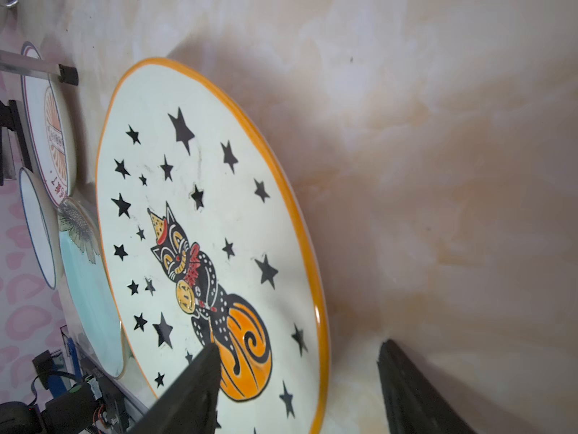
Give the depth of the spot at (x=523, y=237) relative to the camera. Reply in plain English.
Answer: That's 63 millimetres.
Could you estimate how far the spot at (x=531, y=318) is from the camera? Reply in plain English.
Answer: Looks like 65 millimetres.
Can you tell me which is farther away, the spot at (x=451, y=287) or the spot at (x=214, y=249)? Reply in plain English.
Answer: The spot at (x=214, y=249), by depth.
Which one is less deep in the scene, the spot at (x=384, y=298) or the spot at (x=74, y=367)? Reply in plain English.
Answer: The spot at (x=384, y=298) is closest.
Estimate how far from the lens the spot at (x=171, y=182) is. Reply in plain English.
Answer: It's roughly 143 millimetres from the lens.
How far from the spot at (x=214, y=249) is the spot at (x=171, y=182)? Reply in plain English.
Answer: About 47 millimetres apart.
